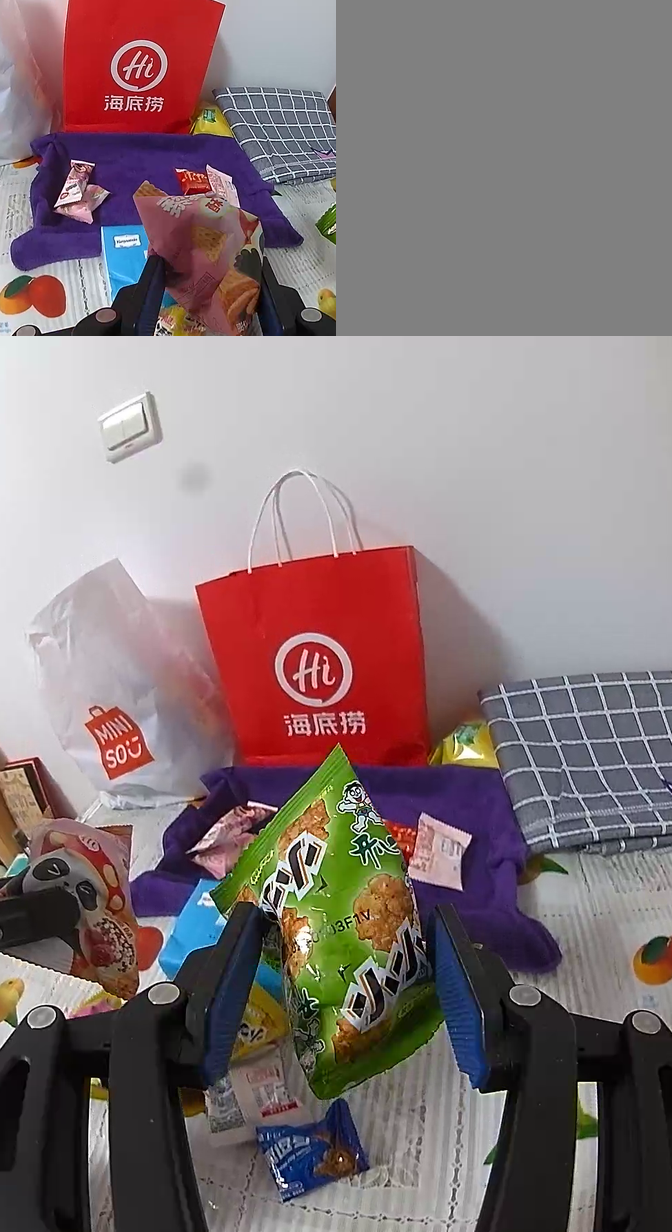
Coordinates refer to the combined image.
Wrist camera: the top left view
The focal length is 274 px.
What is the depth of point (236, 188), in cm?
45.5
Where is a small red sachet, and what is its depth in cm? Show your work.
Position in the image: (192, 182)
Endpoints: (179, 183), (208, 179)
Size in pixels = √((208 - 179)² + (183 - 179)²) = 29 px
Real size ≈ 4.5 cm
Distance = focal length · real size / size in pixels = 274 · 4.5 / 29 = 42.5 cm
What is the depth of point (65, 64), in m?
0.315
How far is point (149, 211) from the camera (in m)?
0.112
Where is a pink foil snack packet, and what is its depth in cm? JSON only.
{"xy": [203, 241], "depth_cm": 10.8}
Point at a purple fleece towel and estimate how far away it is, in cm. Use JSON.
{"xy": [132, 170], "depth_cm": 42.0}
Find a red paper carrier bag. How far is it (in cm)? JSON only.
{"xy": [141, 59], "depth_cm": 35.2}
